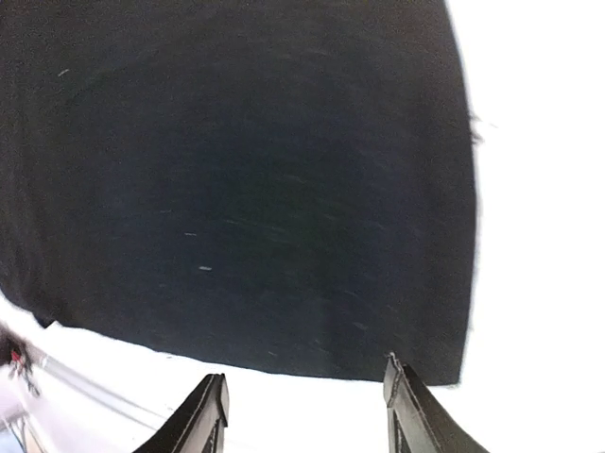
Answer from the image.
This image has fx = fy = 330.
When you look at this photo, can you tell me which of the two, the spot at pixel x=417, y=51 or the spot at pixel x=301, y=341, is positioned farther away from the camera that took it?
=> The spot at pixel x=301, y=341.
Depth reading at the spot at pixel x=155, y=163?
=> 19.9 centimeters.
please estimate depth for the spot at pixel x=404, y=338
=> 16.0 centimeters.
